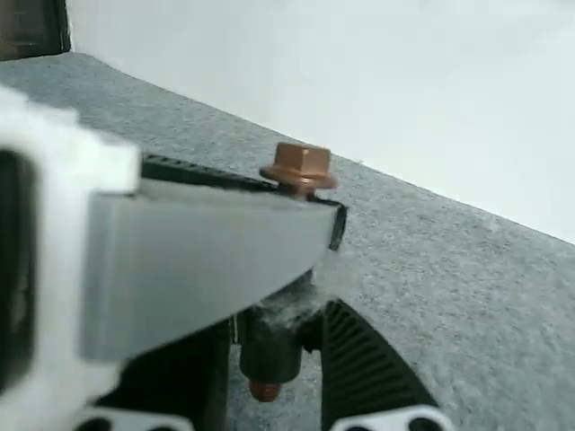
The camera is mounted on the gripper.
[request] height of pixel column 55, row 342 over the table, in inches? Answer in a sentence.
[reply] It's 5.9 inches up.
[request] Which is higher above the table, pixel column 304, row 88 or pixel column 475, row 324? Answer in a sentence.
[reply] Pixel column 304, row 88 is higher.
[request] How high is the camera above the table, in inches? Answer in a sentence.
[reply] It's 7.9 inches up.
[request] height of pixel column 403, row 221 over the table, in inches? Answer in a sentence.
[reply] It's 0.0 inches up.
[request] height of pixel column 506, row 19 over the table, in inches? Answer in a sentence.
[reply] It's 6.9 inches up.
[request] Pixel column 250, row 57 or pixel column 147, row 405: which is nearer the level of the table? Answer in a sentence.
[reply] It's pixel column 250, row 57.
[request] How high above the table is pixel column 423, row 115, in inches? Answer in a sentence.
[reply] Its height is 2.9 inches.
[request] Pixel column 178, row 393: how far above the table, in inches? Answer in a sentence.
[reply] Its height is 4.9 inches.
